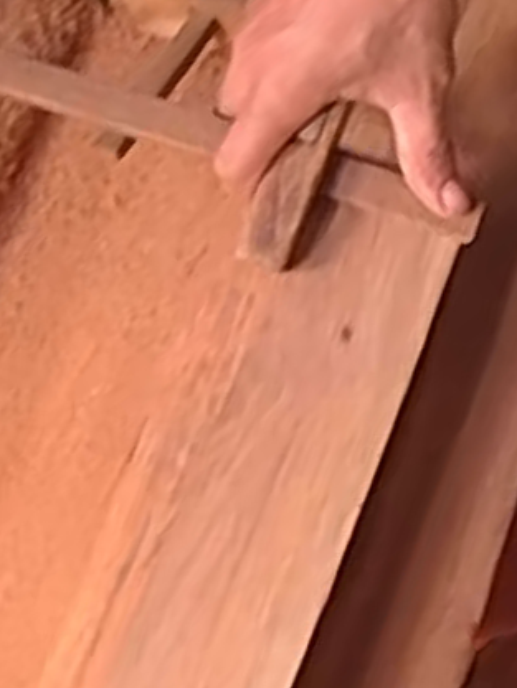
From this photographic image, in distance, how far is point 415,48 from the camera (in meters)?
0.485

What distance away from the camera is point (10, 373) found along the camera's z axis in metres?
0.826

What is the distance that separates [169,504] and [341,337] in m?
0.151

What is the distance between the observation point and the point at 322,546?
1.618ft

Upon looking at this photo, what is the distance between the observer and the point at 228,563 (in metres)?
0.495

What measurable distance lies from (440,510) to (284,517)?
14.4 centimetres

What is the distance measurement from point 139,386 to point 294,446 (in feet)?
1.008

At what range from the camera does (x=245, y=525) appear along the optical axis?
1.637ft

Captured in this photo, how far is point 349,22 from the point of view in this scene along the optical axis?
1.557ft

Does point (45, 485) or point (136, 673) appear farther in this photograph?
point (45, 485)

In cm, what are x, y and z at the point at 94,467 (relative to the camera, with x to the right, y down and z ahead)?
(-11.4, 8.6, 78.6)

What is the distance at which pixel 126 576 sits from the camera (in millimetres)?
595

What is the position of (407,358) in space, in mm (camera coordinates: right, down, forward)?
(67, 7, 519)

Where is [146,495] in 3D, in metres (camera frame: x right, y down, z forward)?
(-0.061, 0.082, 0.610)

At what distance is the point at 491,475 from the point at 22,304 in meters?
0.396

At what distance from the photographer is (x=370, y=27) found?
47.5 centimetres

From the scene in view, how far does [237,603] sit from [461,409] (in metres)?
0.198

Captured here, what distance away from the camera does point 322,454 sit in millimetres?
504

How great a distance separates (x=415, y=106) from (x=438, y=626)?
0.269 meters
